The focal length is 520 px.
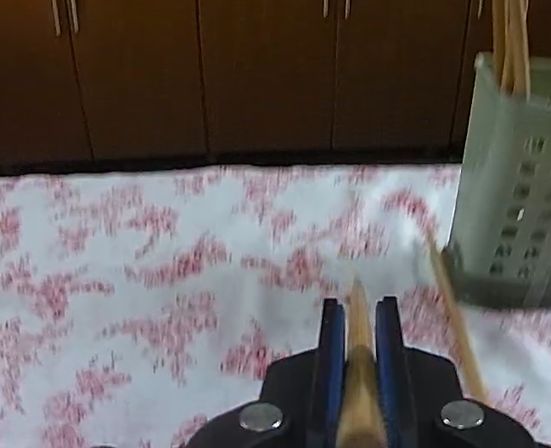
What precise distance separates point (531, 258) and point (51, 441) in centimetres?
29.5

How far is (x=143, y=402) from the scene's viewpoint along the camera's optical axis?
0.883 ft

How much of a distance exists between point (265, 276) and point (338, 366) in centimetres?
24.8

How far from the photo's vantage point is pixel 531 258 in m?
0.29

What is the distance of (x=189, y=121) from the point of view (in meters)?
1.54

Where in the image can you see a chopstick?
[360,399]

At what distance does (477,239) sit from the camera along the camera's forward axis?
293 millimetres

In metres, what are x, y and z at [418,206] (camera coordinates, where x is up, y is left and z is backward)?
(0.014, -0.113, -0.400)

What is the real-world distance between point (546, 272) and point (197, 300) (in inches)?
8.69

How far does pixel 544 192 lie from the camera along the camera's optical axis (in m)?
0.26

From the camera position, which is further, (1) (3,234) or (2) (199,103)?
(2) (199,103)

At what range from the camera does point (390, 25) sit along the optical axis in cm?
135.8

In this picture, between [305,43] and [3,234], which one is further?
[305,43]

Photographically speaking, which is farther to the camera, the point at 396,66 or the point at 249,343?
the point at 396,66

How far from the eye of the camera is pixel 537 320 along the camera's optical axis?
299 millimetres

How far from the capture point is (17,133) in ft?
5.08

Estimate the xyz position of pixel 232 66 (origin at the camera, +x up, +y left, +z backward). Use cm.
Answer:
(44.2, 13.1, -143.5)

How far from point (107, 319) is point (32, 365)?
2.31 inches
